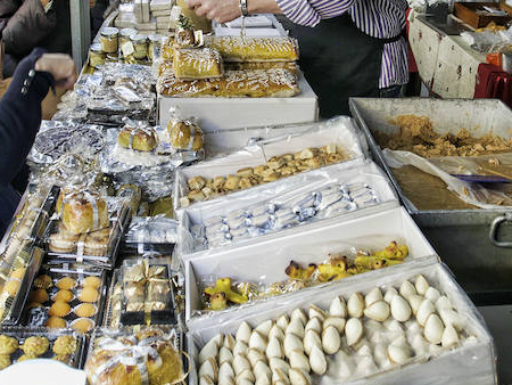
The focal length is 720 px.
Which is the closer of the two, the baked pastry @ x=232, y=84 or the white tray @ x=303, y=252?
white tray
i need the depth for the spot at x=231, y=104
(in m) Just the number.
1.9
Compare the spot at x=267, y=113 with the spot at x=280, y=194: which one is closer to the camera?
spot at x=280, y=194
